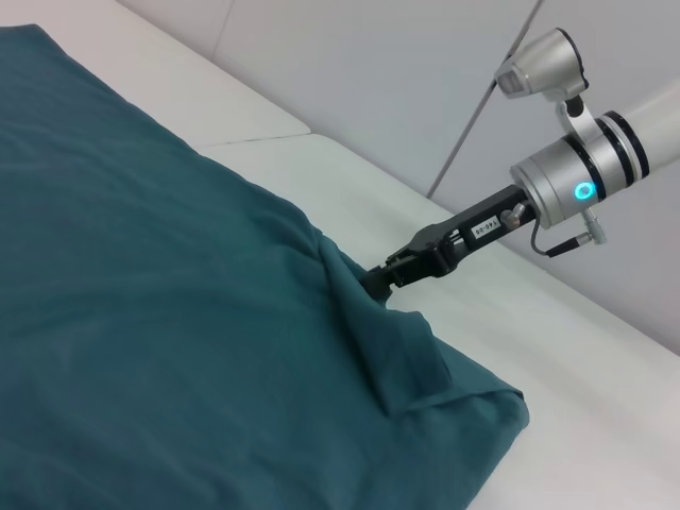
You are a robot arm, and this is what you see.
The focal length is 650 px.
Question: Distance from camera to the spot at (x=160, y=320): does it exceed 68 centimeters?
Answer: No.

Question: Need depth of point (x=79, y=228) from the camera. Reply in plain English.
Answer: Roughly 42.7 centimeters from the viewpoint.

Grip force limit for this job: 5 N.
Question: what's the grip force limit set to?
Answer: The grip force limit is 5 N.

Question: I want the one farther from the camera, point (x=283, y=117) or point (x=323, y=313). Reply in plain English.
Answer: The more distant is point (x=283, y=117).

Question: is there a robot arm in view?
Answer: Yes, at the right.

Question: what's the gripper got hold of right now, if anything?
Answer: It's gripping or touching the edge of a piece of fabric.

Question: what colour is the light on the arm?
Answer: The light is bright blue-cyan.

